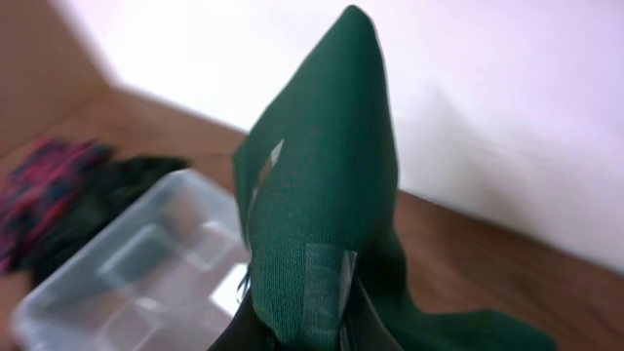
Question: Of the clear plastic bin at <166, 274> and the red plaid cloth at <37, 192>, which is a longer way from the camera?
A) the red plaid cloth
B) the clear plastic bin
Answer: A) the red plaid cloth

